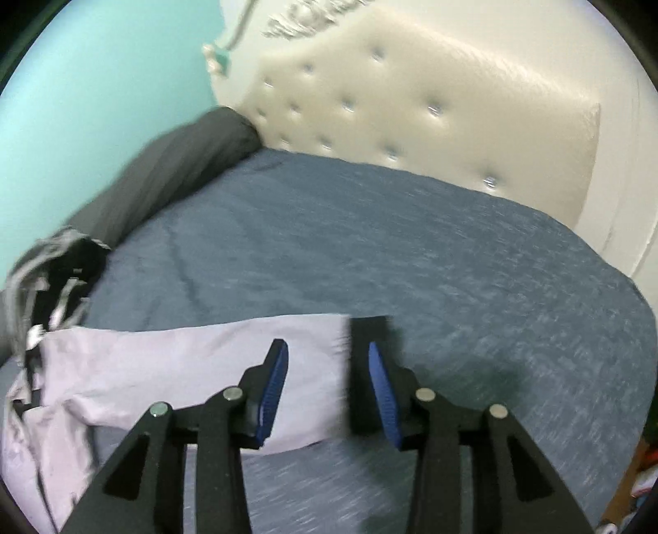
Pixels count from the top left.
depth of the cream tufted headboard at column 432, row 111 (centimetres) ... 29.8
distance from camera to the spot at column 308, row 481 (centimetres) ... 15.9
deeper object, the spot at column 498, row 323 vs the spot at column 422, row 407 ... spot at column 498, row 323
estimated 3D distance, the cream tufted headboard at column 432, row 111 to the spot at column 155, row 188 (centimetres) ... 78.9
additional distance the spot at column 155, row 188 beyond the spot at column 248, row 442 (centimetres) ... 57.5
distance camera to the spot at column 397, row 385 (centimetres) ... 8.2
distance camera to the spot at column 385, row 141 (centimetres) ... 39.8
straight-line distance the spot at column 308, row 481 to the spot at column 422, row 407 (centimetres) ... 16.3
